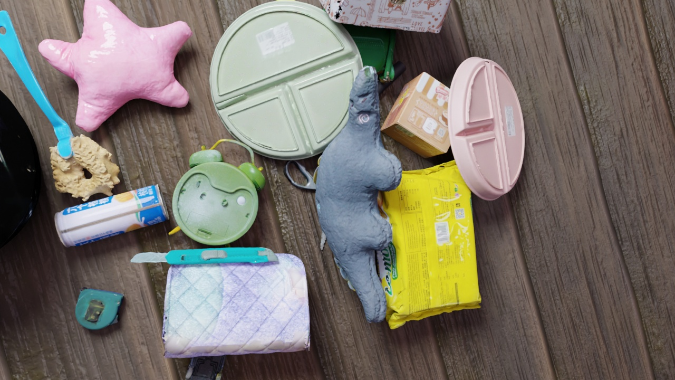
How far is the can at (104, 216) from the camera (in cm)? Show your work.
Edges: (56, 230), (163, 201)
True size ≈ 15.1 cm
Size in pixels = √((163 - 56)² + (230 - 201)²) = 111 px
Focal length ≈ 480 px
Depth = focal length · true size / size in pixels = 480 · 15.1 / 111 = 65.3 cm
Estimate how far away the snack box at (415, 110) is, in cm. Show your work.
Edges: (444, 84), (406, 147)
True size ≈ 11.7 cm
Size in pixels = √((444 - 406)² + (147 - 84)²) = 74 px
Depth = focal length · true size / size in pixels = 480 · 11.7 / 74 = 75.9 cm
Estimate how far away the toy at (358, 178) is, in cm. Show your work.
Edges: (374, 69), (350, 288)
True size ≈ 31.5 cm
Size in pixels = √((374 - 350)² + (288 - 69)²) = 220 px
Depth = focal length · true size / size in pixels = 480 · 31.5 / 220 = 68.7 cm
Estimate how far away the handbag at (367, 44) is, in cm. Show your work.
Edges: (337, 0), (394, 79)
True size ≈ 15.1 cm
Size in pixels = √((394 - 337)² + (79 - 0)²) = 97 px
Depth = focal length · true size / size in pixels = 480 · 15.1 / 97 = 74.7 cm
